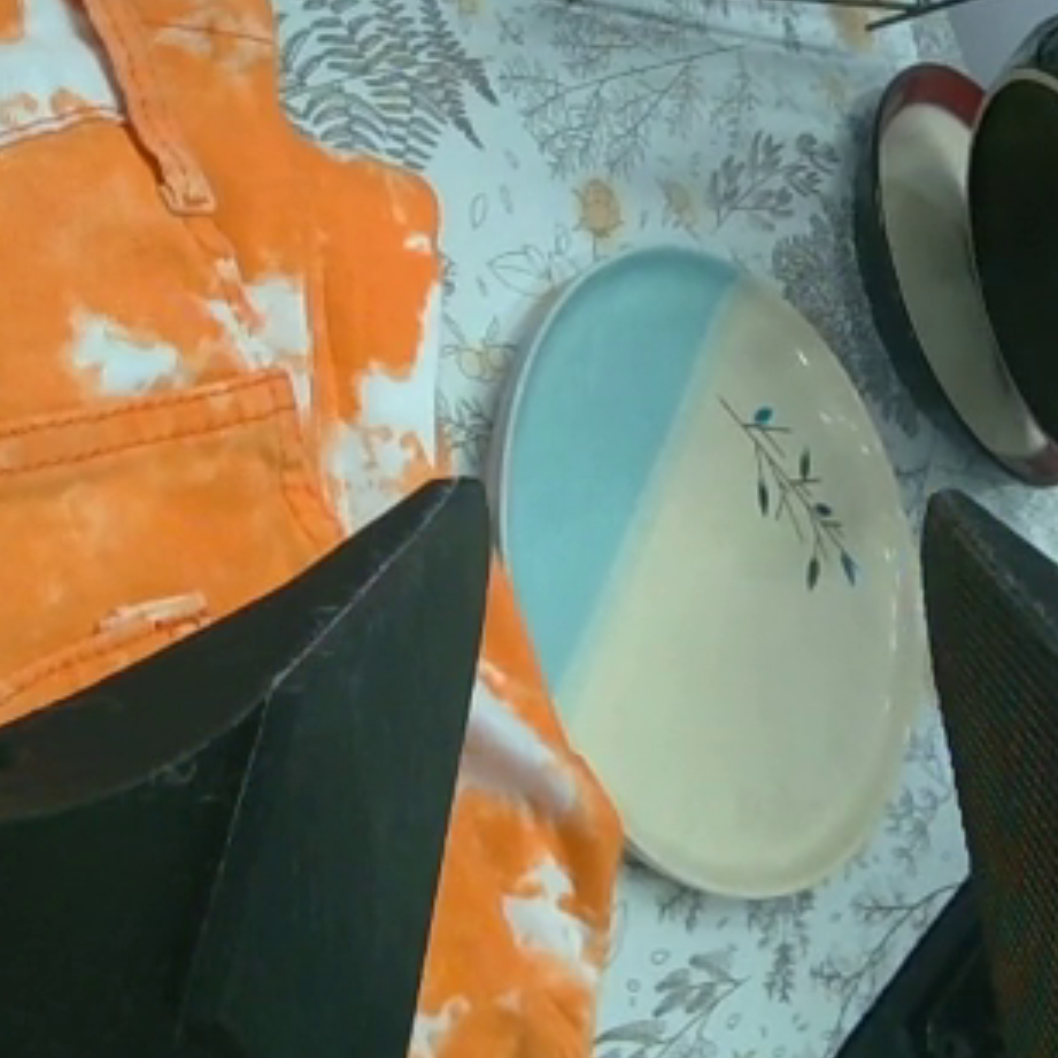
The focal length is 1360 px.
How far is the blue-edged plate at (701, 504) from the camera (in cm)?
43.5
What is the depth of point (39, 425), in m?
0.249
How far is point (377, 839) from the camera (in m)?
0.106
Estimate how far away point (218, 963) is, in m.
0.074
